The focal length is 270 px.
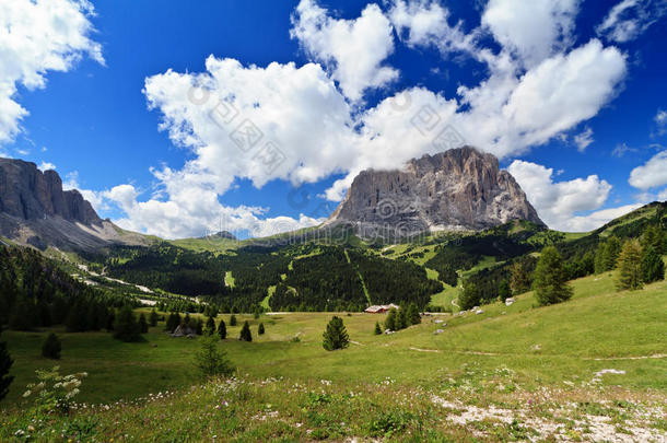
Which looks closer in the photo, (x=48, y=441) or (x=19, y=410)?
(x=48, y=441)

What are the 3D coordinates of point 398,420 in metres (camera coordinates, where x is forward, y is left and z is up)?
(9.95, -2.39, -7.30)

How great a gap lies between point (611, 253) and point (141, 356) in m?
116

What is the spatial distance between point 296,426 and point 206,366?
21.7m

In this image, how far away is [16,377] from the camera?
35.2m

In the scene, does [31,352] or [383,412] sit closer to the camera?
[383,412]

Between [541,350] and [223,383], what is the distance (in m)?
33.8

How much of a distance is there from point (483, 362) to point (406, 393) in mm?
17755

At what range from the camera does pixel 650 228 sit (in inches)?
2702

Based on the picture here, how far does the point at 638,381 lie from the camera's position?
18906 millimetres

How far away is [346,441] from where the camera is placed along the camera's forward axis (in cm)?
914

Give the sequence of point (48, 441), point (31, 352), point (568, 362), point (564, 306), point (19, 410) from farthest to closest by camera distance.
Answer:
point (31, 352) > point (564, 306) > point (568, 362) > point (19, 410) > point (48, 441)

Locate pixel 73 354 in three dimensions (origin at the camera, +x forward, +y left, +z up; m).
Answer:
(55.56, 53.22, -27.34)

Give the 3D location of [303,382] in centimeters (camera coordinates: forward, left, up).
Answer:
(1781, 198, -1056)

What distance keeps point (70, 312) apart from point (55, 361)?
1649 inches

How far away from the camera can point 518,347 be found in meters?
33.5

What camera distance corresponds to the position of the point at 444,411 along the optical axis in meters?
12.9

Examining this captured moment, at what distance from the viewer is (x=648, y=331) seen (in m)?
26.8

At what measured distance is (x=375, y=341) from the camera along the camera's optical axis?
62688mm

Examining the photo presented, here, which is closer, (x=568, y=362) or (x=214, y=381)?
(x=214, y=381)

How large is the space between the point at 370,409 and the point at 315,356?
42813 millimetres

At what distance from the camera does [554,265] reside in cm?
5066

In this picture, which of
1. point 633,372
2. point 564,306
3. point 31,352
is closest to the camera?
point 633,372
